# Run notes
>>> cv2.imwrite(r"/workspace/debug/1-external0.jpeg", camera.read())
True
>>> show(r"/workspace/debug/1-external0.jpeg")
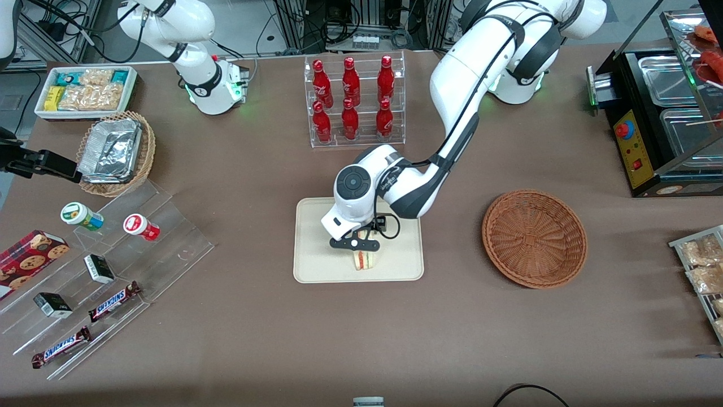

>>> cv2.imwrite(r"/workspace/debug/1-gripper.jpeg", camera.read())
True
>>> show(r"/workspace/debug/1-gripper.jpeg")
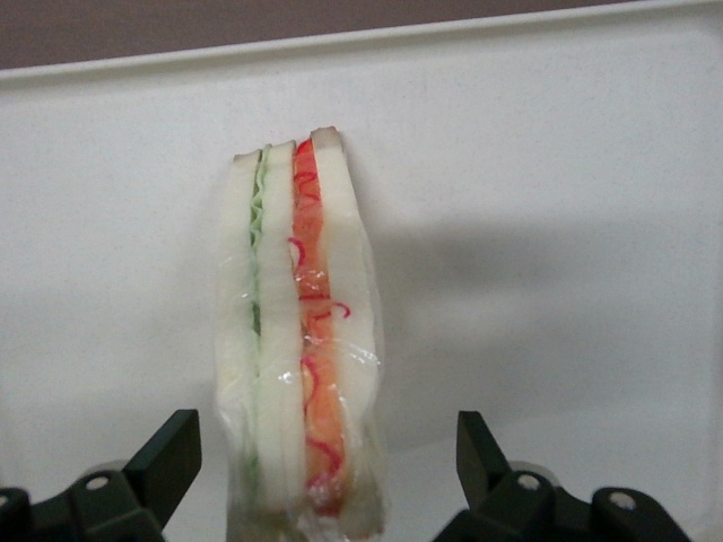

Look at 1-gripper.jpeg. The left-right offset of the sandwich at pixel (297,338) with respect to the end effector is 0.7cm to the left.
